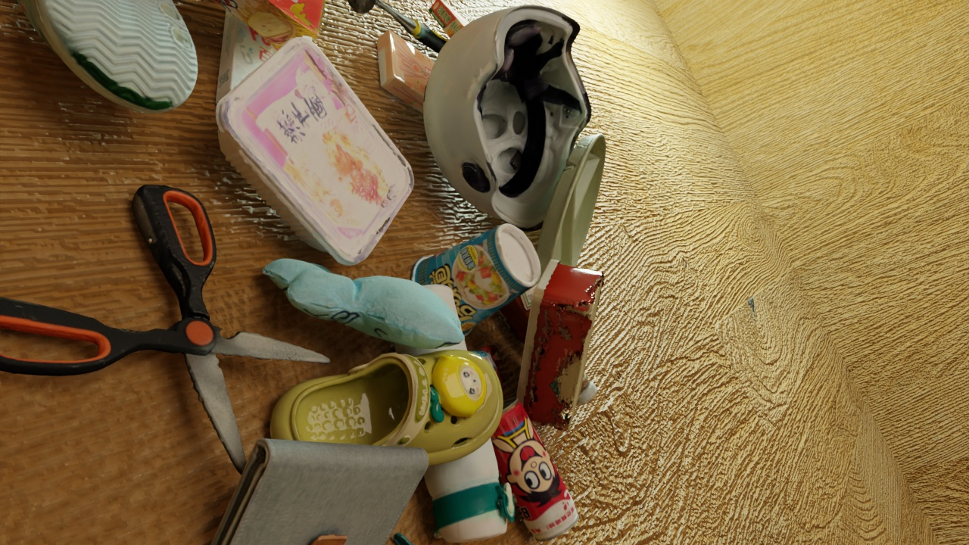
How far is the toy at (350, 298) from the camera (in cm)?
57.1
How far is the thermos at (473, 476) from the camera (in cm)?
62.1
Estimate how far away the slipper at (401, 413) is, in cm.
53.2
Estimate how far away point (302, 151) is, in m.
0.585
